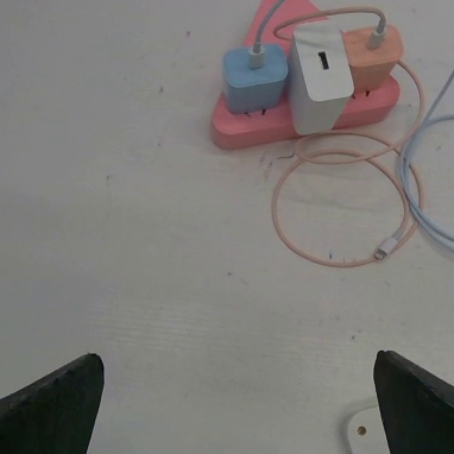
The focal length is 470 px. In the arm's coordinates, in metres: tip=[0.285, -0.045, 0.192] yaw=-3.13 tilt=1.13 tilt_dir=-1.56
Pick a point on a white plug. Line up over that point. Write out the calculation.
White plug: at (320, 70)
Going straight down, the gripper lands at: (243, 392)
Offset right in the image: about 0.046 m
Offset up in the image: about 0.196 m
Image right, in the arm's axes = (cos(yaw), sin(yaw)) = (cos(-3.13), sin(-3.13)) = (-1.000, -0.012)
Image up, in the arm's axes = (-sin(yaw), cos(yaw)) = (0.012, -1.000)
Move = offset right * image right + offset up * image up = 0.046 * (-1.000, -0.012) + 0.196 * (0.012, -1.000) = (-0.044, -0.197) m
Goal = tip + move = (0.285, -0.045) + (-0.044, -0.197) = (0.241, -0.242) m
Distance to move = sqrt((-0.044)^2 + (-0.197)^2) = 0.202 m
Lined up to begin with (within 0.02 m)? 0.202 >= 0.02, so no
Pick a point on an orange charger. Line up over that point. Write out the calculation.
Orange charger: at (372, 65)
Going straight down, the gripper lands at: (243, 392)
Offset right in the image: about 0.086 m
Offset up in the image: about 0.217 m
Image right, in the arm's axes = (cos(yaw), sin(yaw)) = (cos(-3.13), sin(-3.13)) = (-1.000, -0.012)
Image up, in the arm's axes = (-sin(yaw), cos(yaw)) = (0.012, -1.000)
Move = offset right * image right + offset up * image up = 0.086 * (-1.000, -0.012) + 0.217 * (0.012, -1.000) = (-0.083, -0.218) m
Goal = tip + move = (0.285, -0.045) + (-0.083, -0.218) = (0.202, -0.263) m
Distance to move = sqrt((-0.083)^2 + (-0.218)^2) = 0.233 m
Lined up to begin with (within 0.02 m)? 0.233 >= 0.02, so no
